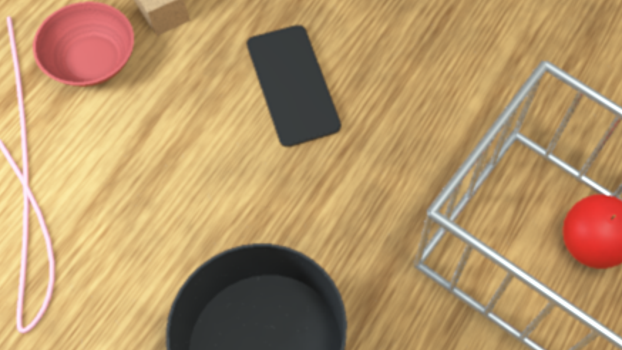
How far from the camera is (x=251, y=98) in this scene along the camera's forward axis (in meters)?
0.981

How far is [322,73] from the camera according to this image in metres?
0.984

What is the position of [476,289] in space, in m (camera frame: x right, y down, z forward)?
(0.182, 0.127, 0.874)

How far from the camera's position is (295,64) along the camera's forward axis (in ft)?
3.242

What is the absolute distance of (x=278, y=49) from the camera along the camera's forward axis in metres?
0.998

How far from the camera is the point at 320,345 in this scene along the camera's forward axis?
2.799 ft

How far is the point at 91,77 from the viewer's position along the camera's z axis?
0.995m

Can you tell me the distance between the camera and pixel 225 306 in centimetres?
87.5

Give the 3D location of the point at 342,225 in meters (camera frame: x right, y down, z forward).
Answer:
(0.036, 0.057, 0.911)

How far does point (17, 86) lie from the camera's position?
99.3 cm

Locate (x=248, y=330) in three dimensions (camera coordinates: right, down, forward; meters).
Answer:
(-0.065, 0.165, 0.863)

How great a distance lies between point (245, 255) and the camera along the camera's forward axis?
82.4 centimetres
